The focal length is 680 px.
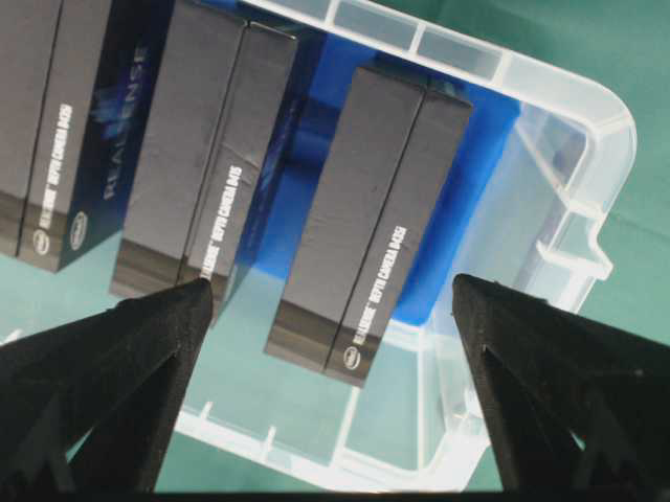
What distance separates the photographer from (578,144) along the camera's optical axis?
24.9cm

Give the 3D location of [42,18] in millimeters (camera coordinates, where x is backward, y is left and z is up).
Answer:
(-305, 129, 110)

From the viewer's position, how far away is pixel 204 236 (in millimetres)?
328

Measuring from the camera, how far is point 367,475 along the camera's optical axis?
305 millimetres

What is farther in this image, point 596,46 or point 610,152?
point 596,46

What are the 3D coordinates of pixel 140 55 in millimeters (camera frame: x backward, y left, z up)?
(-352, 98, 107)

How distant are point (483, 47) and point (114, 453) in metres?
0.179

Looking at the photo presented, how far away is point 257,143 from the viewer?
0.308 metres

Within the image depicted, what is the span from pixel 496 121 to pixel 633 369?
11.74 inches

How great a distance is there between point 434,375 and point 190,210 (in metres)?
0.153

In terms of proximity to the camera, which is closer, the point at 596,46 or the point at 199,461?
the point at 596,46

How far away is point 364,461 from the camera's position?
0.312 meters

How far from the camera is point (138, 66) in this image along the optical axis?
1.159ft

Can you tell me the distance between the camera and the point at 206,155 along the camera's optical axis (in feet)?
1.025

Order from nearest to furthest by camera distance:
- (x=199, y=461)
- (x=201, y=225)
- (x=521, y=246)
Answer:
(x=521, y=246) < (x=201, y=225) < (x=199, y=461)

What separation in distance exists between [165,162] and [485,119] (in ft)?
0.571

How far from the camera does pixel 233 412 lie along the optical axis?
1.062 feet

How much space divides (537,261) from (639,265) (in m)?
0.172

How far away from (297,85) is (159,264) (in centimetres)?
11.1

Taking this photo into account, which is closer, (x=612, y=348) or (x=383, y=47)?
(x=612, y=348)

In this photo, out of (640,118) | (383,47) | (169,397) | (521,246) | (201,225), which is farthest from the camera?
(640,118)

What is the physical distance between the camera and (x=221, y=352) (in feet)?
1.184

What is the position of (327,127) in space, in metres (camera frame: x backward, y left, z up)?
(-0.398, 0.002, 0.079)
